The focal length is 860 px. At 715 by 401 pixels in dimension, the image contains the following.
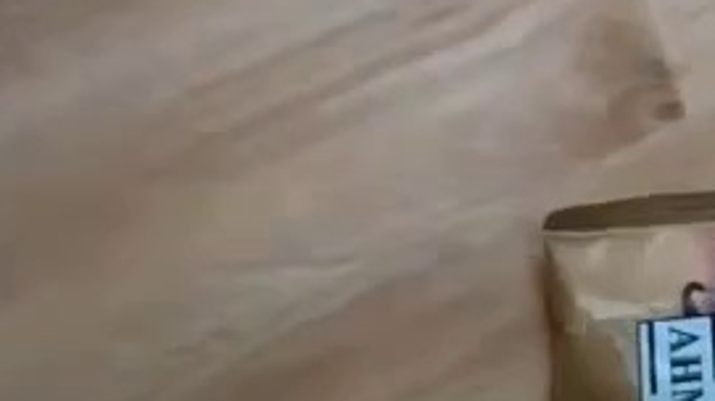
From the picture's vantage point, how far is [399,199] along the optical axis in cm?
10.4

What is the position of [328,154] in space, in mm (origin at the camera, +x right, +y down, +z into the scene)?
(-3, -5, 102)

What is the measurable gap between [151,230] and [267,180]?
0.013 m

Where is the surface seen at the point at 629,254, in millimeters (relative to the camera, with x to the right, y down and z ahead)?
(36, 7, 109)

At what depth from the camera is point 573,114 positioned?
111mm

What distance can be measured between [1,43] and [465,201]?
5.1 cm

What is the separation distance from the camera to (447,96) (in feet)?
0.348

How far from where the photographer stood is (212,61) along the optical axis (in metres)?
0.099

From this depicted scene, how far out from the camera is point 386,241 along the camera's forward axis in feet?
0.339

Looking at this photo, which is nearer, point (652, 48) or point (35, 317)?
point (35, 317)

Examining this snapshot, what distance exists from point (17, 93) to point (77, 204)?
0.012 meters

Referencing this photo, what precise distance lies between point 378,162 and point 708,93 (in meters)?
0.049

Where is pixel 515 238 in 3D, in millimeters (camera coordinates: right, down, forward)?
(20, 5, 108)

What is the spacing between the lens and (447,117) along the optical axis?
0.348 ft

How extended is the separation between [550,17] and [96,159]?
56 millimetres

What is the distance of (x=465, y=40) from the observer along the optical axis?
4.21 inches

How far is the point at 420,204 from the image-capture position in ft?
0.343

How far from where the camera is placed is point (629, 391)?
0.106 m
